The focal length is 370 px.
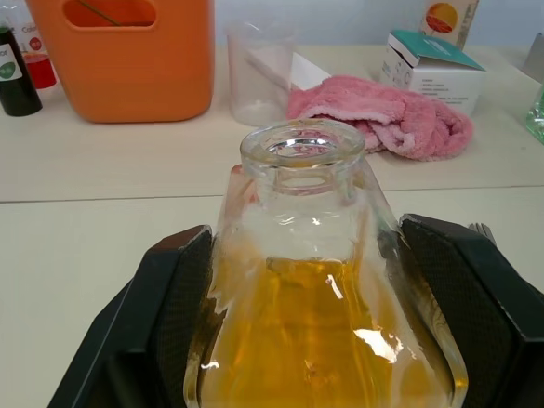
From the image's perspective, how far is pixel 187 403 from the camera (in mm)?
69

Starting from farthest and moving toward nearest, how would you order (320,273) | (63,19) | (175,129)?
(175,129), (63,19), (320,273)

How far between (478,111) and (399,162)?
17.3 centimetres

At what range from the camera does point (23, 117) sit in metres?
0.393

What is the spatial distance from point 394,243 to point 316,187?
0.080 feet

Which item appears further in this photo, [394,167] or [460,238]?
[394,167]

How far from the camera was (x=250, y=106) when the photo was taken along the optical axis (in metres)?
0.377

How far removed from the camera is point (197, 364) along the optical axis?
7.1 centimetres

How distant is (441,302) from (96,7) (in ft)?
1.208

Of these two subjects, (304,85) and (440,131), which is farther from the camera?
(304,85)

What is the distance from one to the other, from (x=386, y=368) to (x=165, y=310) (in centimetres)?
4.3

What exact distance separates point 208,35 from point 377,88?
174mm

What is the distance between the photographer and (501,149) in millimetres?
361

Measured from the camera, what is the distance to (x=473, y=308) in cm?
6.8

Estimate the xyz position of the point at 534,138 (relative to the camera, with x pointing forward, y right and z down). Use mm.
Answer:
(381, 277, -70)

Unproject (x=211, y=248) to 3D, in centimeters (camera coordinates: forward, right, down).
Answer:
(9.6, -1.6, 1.2)

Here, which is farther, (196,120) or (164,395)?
(196,120)

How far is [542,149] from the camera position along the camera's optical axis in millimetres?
364

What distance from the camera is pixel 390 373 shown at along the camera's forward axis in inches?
2.72

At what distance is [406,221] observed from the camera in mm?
93

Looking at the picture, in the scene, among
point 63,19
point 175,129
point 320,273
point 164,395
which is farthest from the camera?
point 175,129

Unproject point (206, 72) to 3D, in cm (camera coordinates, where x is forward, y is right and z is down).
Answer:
(37.5, -6.8, -13.5)

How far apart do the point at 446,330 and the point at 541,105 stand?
40.7 cm
